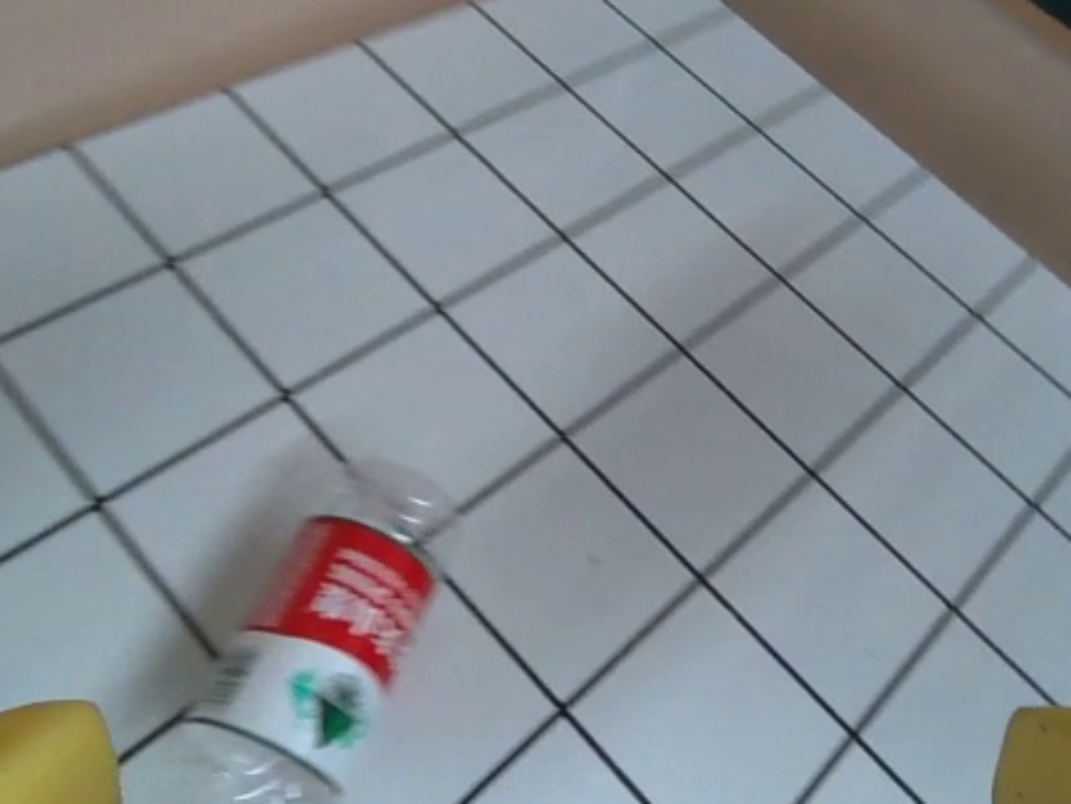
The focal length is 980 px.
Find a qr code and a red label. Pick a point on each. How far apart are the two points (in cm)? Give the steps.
Qr code: at (236, 664), depth ≈ 35.4 cm
Red label: at (352, 590), depth ≈ 37.0 cm
Difference across the image ≈ 4.6 cm
Depth difference = 37.0 - 35.4 = 1.6 cm
Straight-line distance = √(difference across the image² + depth difference²) = √(4.6² + 1.6²) = 4.9 cm
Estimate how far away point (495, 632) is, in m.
0.441
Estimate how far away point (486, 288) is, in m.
0.552
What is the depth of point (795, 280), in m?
0.619
